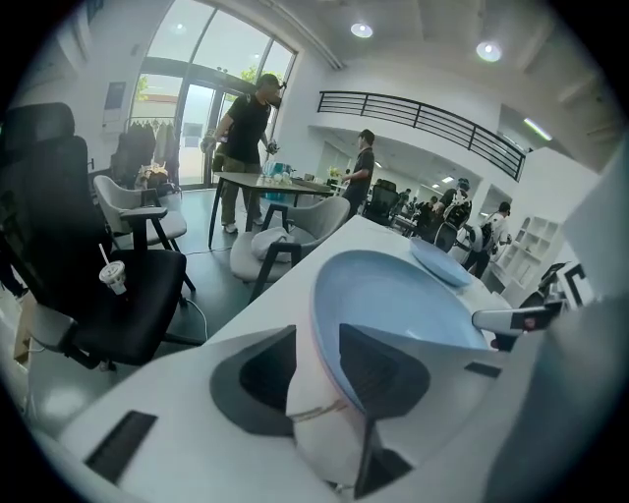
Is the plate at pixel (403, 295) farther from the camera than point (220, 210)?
no

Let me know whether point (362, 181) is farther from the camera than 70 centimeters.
yes

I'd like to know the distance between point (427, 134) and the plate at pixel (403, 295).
449.7 centimeters or so.

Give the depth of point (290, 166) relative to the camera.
The camera is 321.7 centimeters from point (290, 166).

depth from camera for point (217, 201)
Point (217, 201) sits about 111.0 centimeters away.

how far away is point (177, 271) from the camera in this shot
It's 45.4 centimeters away.

